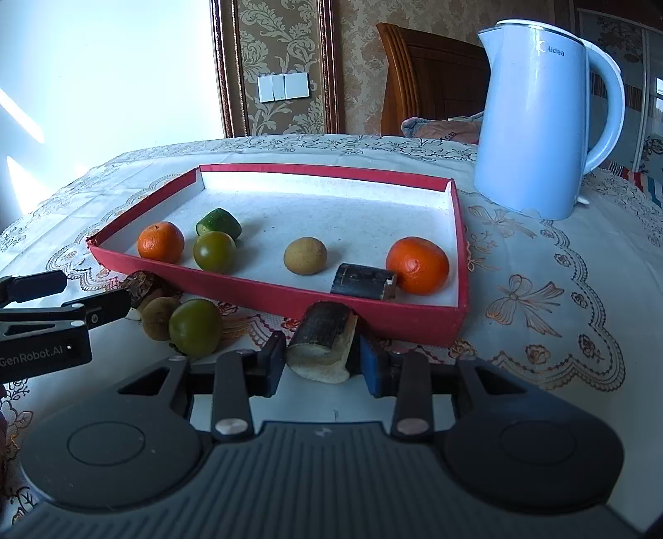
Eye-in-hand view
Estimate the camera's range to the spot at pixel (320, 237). The depth is 26.9 centimeters.
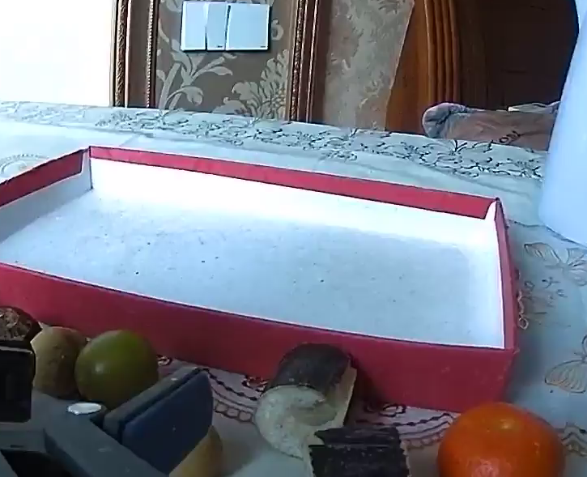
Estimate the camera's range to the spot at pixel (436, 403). The depth is 23.4 centimeters.
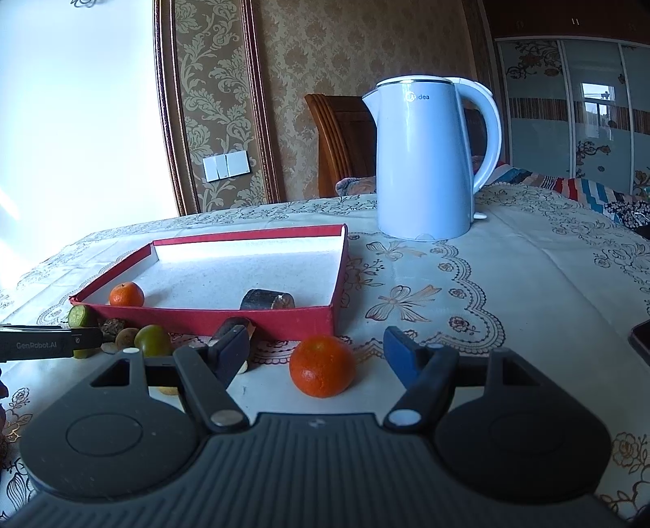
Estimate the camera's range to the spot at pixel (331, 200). The depth is 68.5 centimeters.
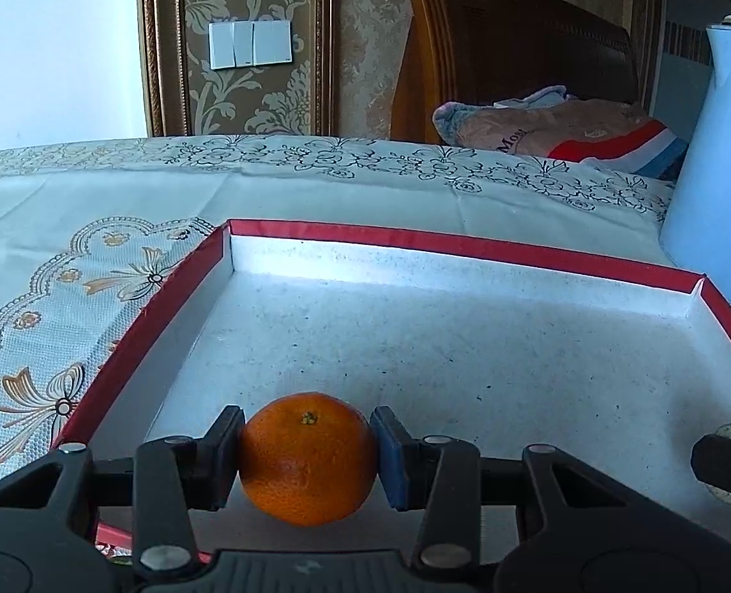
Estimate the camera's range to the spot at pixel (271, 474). The depth is 12.0 centimeters.
